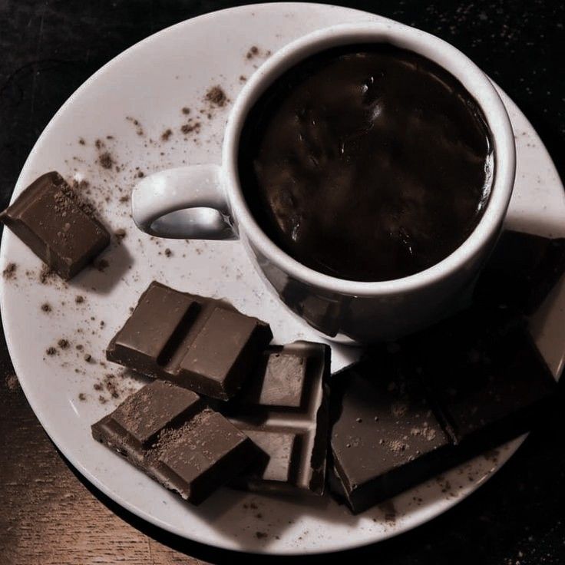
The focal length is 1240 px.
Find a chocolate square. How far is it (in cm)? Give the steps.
Position in the image: (176, 441)
Edge pixels: (104, 416), (258, 464)
Span in the image = sqrt((258 - 104)^2 + (464 - 416)^2) = 161 px
Physical span: about 3.9 cm
Distance from the camera = focal length * physical span / span in the image = 1240 * 3.9 / 161 = 30.0 cm
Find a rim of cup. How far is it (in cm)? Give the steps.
Position in the image: (427, 51)
Edge pixels: (223, 148), (515, 153)
Span in the image = sqrt((515 - 223)^2 + (153 - 148)^2) = 292 px
Physical span: about 6.4 cm
Distance from the camera = focal length * physical span / span in the image = 1240 * 6.4 / 292 = 27.2 cm
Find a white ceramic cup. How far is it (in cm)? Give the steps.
Position in the image: (294, 279)
Edge pixels: (134, 209), (509, 199)
Span in the image = sqrt((509 - 134)^2 + (209 - 199)^2) = 375 px
Physical span: about 8.4 cm
Distance from the camera = focal length * physical span / span in the image = 1240 * 8.4 / 375 = 27.8 cm
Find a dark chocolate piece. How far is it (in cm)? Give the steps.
Position in the image: (434, 402)
Edge pixels: (333, 462), (534, 344)
Span in the image = sqrt((534 - 333)^2 + (462 - 344)^2) = 233 px
Physical span: about 5.7 cm
Distance from the camera = focal length * physical span / span in the image = 1240 * 5.7 / 233 = 30.3 cm
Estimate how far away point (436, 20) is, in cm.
37.5
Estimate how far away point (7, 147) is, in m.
0.369
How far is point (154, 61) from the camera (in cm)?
33.1
